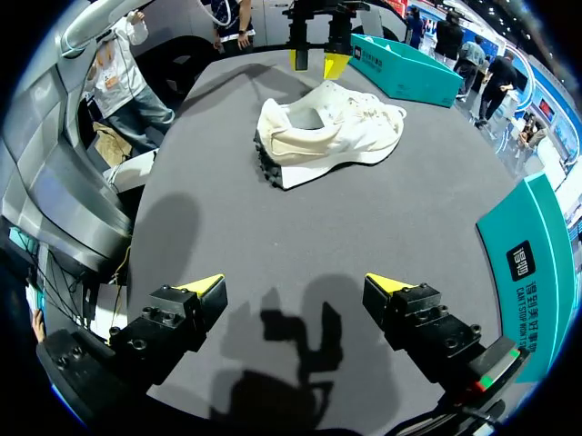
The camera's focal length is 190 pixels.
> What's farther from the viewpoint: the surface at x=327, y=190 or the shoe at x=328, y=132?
The surface at x=327, y=190.
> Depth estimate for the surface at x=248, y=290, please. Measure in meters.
About 0.21 meters from the camera.
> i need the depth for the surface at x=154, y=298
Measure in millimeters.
About 64 millimeters.
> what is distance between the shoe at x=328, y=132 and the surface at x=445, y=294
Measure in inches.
The distance is about 11 inches.
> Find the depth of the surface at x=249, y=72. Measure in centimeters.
The surface at x=249, y=72 sits about 56 centimeters away.
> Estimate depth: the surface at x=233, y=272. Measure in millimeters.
Somewhere near 224 millimeters.
